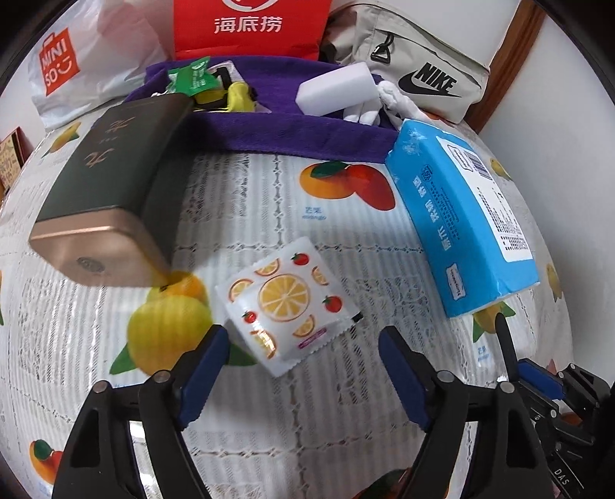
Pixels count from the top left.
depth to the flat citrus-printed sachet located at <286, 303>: 13.3 centimeters
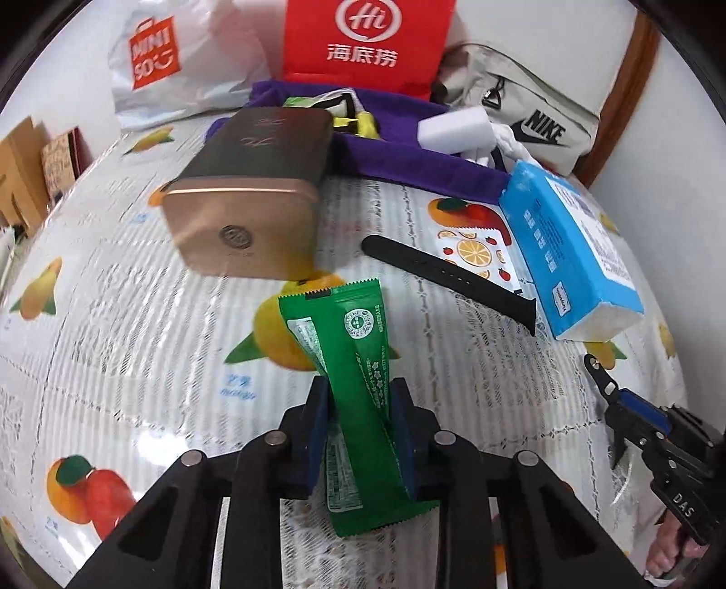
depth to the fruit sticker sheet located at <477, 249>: 19.7 centimeters
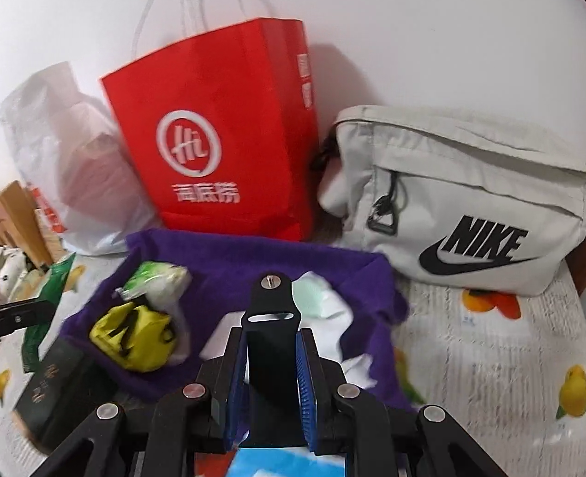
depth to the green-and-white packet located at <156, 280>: 29.4 centimeters
